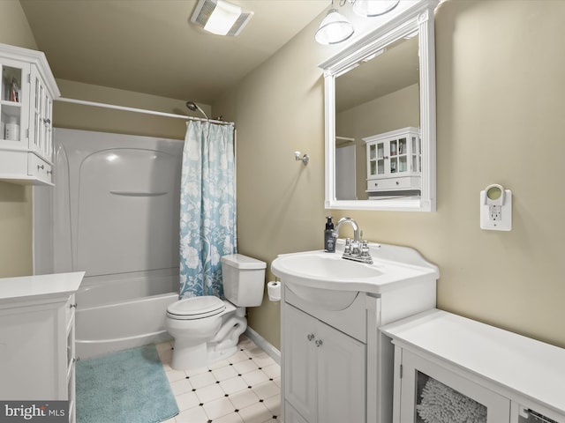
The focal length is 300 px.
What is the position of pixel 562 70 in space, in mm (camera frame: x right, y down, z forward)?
(869, -439, 916)

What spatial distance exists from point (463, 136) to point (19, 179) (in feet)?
6.46

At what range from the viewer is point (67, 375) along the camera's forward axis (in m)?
1.21

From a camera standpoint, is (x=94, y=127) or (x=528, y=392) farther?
(x=94, y=127)

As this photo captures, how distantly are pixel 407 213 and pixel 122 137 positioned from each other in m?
2.86

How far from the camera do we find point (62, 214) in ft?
9.02

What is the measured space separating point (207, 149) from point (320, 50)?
4.40 ft

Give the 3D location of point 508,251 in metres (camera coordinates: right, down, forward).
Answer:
(0.80, 0.14, 1.04)

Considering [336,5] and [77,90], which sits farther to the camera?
[77,90]

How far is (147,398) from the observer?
1.82m

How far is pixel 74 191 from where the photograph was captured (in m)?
2.81

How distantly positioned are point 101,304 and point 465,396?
254 cm

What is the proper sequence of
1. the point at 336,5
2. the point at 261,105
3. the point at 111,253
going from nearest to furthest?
the point at 336,5 < the point at 261,105 < the point at 111,253

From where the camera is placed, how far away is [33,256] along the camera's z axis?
2381 millimetres

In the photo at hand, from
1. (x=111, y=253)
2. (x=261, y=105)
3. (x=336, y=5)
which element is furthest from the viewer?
(x=111, y=253)

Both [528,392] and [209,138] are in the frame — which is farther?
[209,138]

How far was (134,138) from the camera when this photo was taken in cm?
307

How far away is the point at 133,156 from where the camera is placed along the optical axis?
309cm

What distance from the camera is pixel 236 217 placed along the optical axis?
2895 mm

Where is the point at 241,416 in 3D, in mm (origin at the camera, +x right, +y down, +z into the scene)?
(-235, 1176, 1692)

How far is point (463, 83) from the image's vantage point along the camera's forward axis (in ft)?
3.82

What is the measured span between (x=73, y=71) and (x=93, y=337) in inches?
92.5

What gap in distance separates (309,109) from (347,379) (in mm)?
1570
